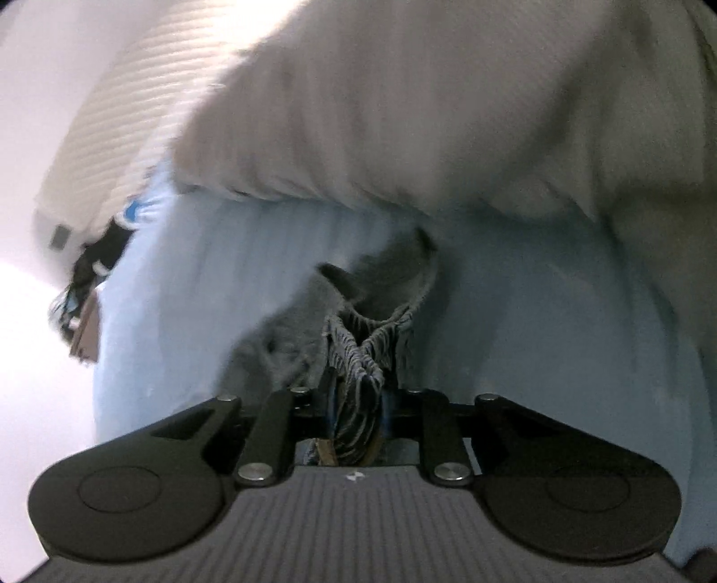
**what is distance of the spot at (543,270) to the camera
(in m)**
around 0.252 m

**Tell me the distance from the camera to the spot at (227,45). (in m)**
around 1.027 m

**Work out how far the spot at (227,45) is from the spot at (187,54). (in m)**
around 0.175 m

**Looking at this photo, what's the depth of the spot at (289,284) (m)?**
around 0.423 m

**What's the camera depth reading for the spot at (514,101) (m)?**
around 0.150 m

